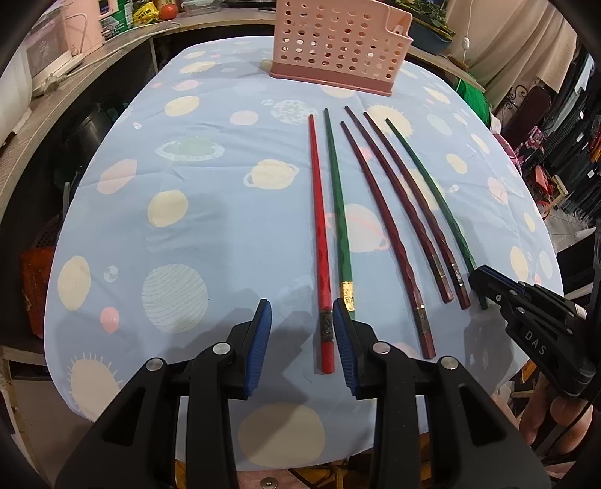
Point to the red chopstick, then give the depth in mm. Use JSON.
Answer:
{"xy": [318, 210], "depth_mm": 171}

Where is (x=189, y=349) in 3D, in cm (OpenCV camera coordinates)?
(-6.8, 6.4, 11.9)

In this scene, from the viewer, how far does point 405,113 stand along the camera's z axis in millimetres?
262

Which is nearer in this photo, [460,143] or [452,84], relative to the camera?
[460,143]

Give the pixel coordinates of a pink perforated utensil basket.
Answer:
(337, 41)

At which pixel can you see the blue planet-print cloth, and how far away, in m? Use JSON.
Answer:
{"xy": [225, 233], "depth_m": 0.155}

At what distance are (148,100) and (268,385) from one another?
0.356 meters

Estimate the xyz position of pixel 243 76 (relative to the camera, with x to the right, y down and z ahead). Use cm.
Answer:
(-8.2, -23.8, 25.8)

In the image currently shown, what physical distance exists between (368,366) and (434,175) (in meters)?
0.221

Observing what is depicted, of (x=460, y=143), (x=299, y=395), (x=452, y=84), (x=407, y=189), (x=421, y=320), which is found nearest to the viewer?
(x=299, y=395)

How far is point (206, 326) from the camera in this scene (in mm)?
127

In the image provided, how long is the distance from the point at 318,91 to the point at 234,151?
0.157 meters

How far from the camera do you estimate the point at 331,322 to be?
13.7cm

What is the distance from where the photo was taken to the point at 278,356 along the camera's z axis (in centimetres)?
12.6

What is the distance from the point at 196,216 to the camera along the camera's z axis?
0.515 ft

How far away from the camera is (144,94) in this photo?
22.9 centimetres

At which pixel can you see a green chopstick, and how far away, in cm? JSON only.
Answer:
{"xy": [337, 202], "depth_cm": 17.6}

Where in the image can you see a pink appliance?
[86,28]

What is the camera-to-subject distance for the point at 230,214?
0.161 meters

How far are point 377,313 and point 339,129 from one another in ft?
0.603

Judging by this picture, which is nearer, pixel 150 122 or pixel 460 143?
pixel 150 122

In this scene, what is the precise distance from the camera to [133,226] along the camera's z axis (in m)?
0.146
